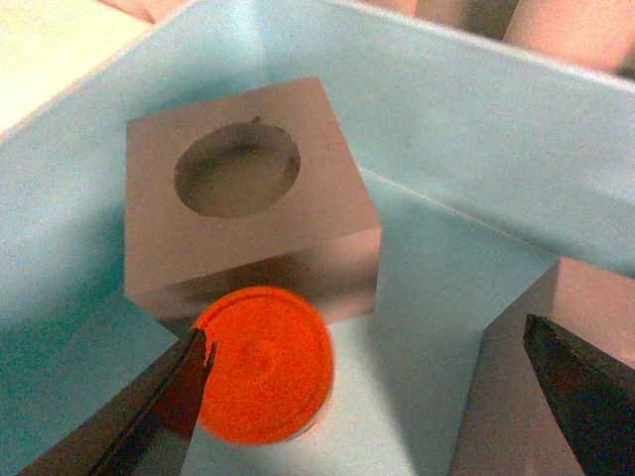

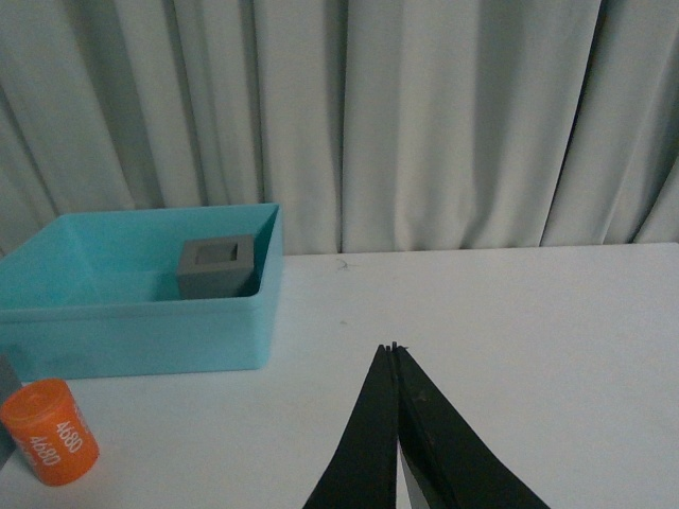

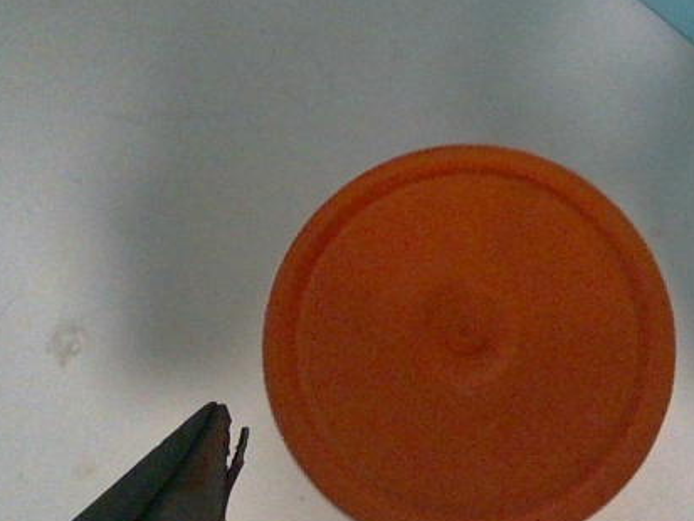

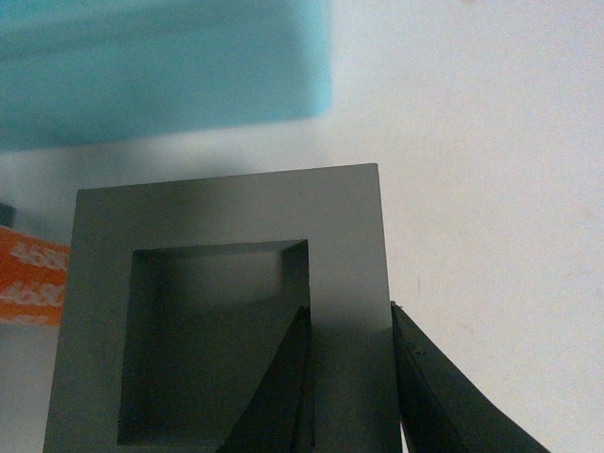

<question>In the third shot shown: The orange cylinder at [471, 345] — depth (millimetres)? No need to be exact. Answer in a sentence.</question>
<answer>The depth is 73mm.</answer>
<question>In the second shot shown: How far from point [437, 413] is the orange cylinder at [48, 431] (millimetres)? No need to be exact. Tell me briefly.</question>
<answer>Approximately 366mm.</answer>
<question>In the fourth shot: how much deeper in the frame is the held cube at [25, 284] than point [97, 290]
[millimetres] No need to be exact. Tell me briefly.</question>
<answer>Just about 72mm.</answer>
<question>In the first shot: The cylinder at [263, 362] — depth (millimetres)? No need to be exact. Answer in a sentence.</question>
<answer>Its depth is about 117mm.</answer>
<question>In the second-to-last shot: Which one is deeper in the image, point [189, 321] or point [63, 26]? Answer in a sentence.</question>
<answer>I think point [63, 26].</answer>
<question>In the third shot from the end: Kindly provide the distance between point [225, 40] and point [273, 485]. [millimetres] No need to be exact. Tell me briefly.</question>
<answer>Close to 483mm.</answer>
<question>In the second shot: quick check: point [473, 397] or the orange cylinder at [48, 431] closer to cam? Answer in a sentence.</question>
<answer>It's the orange cylinder at [48, 431].</answer>
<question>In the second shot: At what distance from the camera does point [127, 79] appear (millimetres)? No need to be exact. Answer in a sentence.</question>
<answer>Point [127, 79] sits about 548mm away.</answer>
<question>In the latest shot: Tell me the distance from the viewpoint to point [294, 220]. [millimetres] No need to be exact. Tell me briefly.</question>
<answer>Looks like 97mm.</answer>
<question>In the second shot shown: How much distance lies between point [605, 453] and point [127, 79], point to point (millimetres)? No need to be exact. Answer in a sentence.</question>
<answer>My estimate is 679mm.</answer>
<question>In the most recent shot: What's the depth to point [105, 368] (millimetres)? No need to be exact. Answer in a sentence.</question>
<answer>That's 95mm.</answer>
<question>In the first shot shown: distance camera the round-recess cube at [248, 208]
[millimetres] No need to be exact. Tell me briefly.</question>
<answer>About 156mm.</answer>
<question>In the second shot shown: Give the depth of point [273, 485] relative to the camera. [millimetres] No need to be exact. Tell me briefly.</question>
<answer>Approximately 352mm.</answer>
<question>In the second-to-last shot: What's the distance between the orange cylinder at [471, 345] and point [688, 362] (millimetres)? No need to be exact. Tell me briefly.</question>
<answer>Estimated: 93mm.</answer>
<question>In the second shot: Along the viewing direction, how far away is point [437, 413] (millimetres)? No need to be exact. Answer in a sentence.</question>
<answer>I'd estimate 75mm.</answer>
